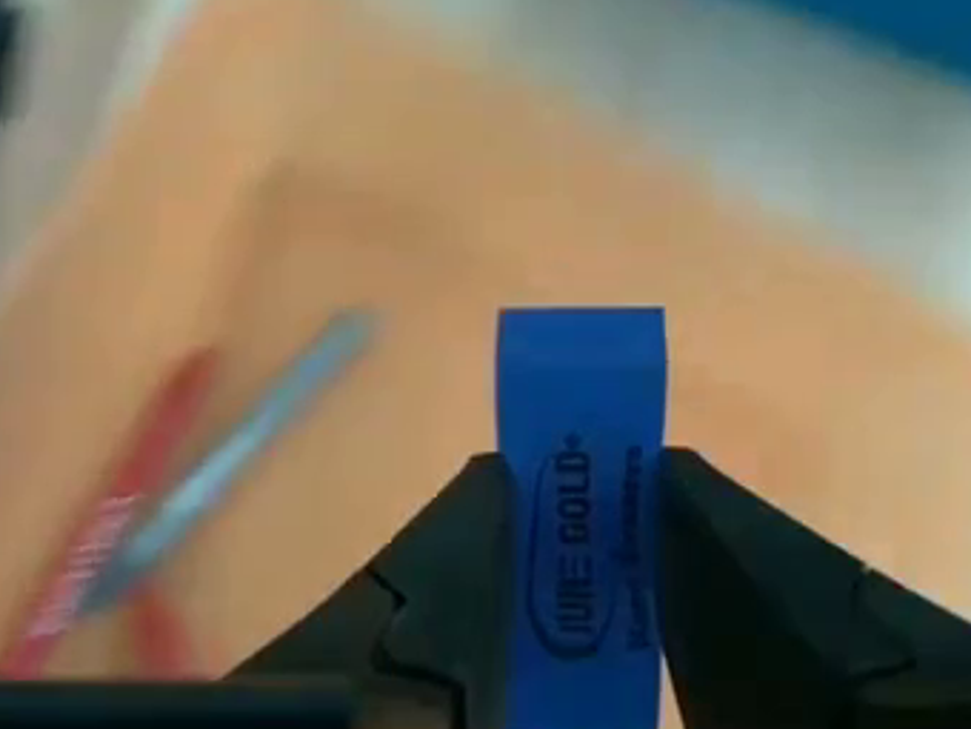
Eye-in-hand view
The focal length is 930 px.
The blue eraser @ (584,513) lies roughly 0.8 cm from the fingertips.
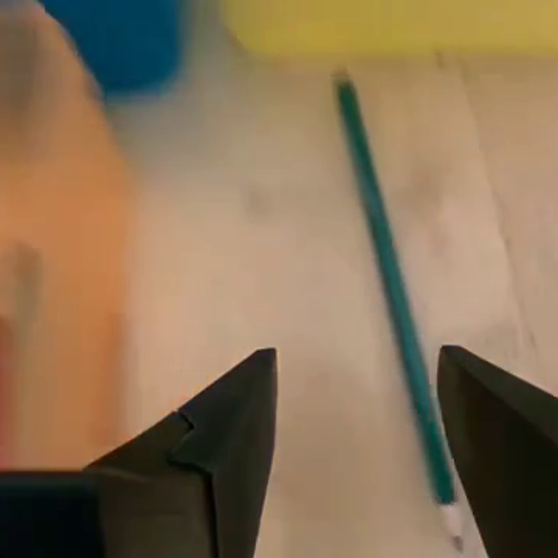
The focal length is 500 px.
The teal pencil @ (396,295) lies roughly 7.9 cm from the fingertips.
